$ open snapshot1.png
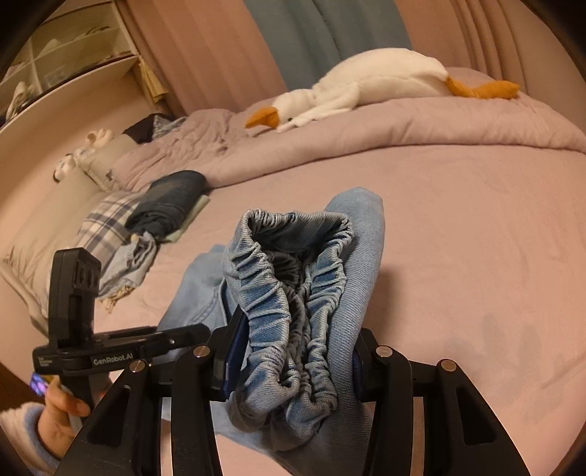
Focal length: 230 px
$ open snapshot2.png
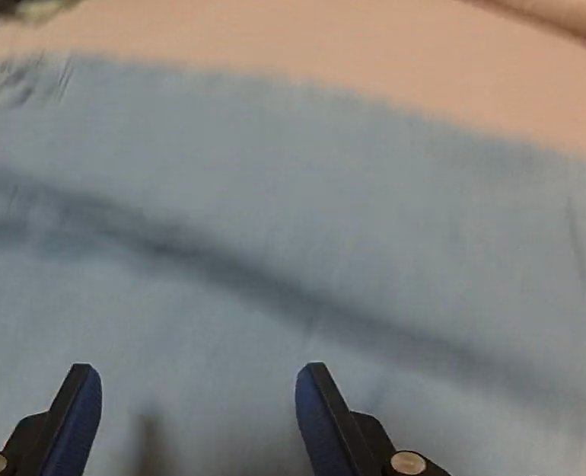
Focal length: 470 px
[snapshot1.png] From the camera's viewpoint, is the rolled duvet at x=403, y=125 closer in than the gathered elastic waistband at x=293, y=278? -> no
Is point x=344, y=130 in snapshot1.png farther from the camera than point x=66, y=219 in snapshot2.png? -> yes
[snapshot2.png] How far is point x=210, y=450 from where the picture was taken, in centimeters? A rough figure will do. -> 16 centimeters
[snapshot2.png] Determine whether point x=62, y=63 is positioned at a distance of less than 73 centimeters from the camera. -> yes
